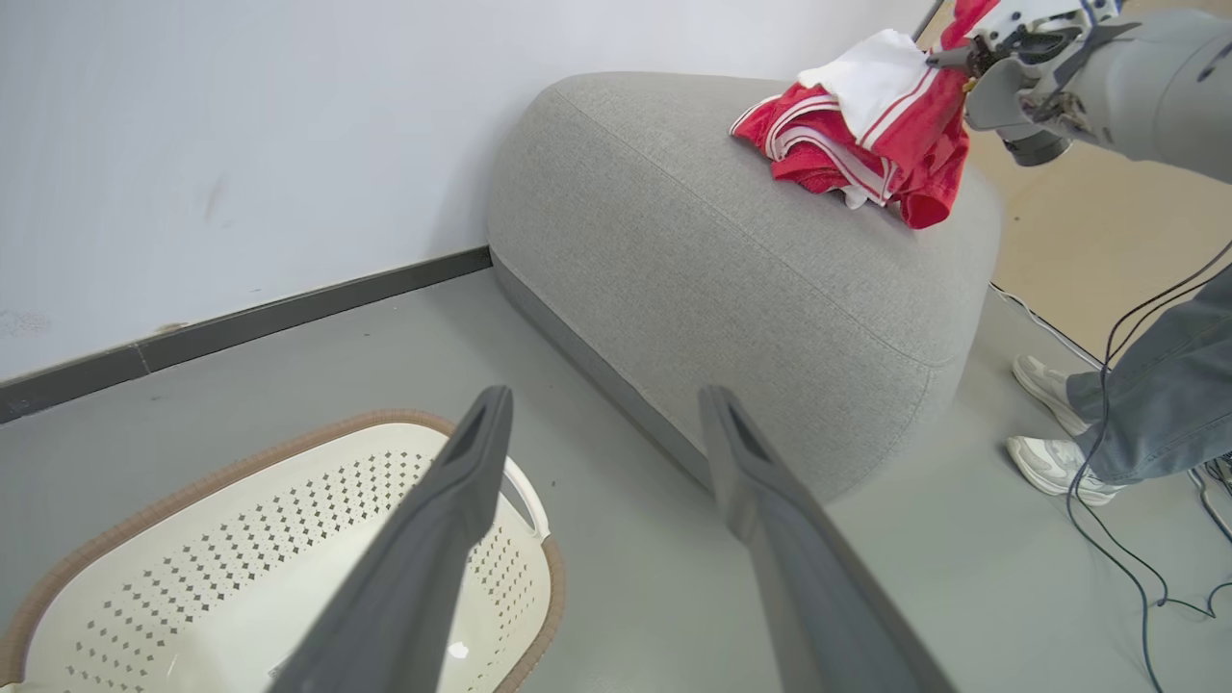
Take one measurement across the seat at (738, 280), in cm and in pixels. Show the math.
Physical size ≈ 53.5 cm
Opposite edges: (493, 173), (961, 377)
Apparent size = √((961 − 493)² + (377 − 173)²) = 511 px
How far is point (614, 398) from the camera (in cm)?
62.6
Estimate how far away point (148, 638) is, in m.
0.307
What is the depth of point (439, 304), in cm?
67.2
